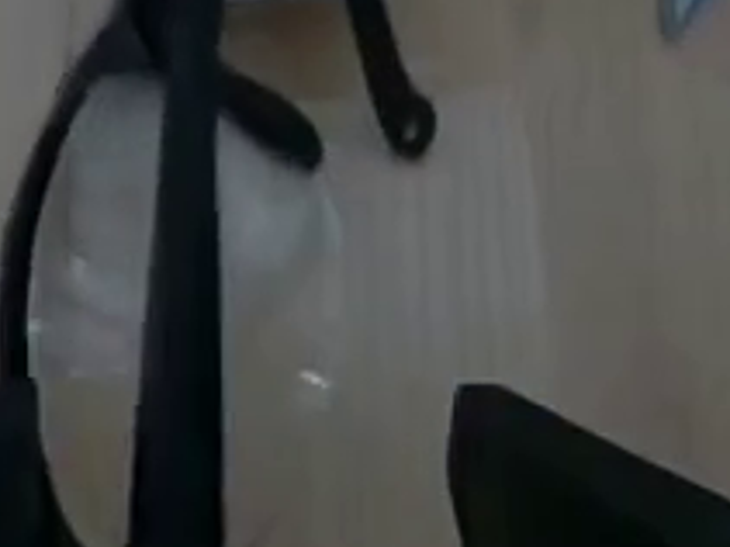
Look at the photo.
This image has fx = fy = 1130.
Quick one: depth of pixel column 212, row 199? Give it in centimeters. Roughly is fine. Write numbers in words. Fifteen centimetres
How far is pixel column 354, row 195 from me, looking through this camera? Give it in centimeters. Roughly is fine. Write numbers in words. Fifteen centimetres
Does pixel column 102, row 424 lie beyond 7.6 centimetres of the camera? Yes
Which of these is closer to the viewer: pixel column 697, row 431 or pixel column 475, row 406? Pixel column 475, row 406
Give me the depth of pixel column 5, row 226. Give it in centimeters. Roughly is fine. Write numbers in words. Fourteen centimetres
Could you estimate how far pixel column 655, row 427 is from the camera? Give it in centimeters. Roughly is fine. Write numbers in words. Sixteen centimetres
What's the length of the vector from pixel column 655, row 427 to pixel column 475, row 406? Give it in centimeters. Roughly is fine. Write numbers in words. Six centimetres
